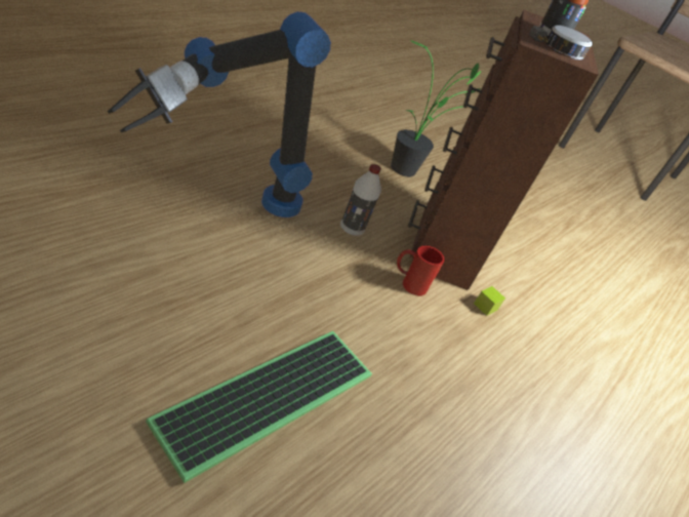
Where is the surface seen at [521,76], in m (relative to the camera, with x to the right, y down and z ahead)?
(0.358, -0.368, 1.180)

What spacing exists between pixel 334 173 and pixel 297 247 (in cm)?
39.3

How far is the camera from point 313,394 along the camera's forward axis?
1.12 metres

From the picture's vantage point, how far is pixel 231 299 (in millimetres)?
1261

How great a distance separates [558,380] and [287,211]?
2.558 ft

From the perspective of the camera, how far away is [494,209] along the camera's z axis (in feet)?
4.49

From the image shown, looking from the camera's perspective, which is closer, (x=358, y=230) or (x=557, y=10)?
(x=557, y=10)

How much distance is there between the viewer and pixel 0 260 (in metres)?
1.16

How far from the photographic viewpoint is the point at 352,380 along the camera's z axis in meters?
1.17

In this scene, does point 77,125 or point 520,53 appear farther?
point 77,125

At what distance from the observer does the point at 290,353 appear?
1179 mm

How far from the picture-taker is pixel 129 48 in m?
1.98

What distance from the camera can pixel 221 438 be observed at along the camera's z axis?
994 mm

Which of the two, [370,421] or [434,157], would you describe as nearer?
[370,421]

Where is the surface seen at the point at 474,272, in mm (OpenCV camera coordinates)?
(330, 35, 1483)

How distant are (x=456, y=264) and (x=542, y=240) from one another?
1.573 ft

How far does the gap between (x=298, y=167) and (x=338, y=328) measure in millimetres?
420
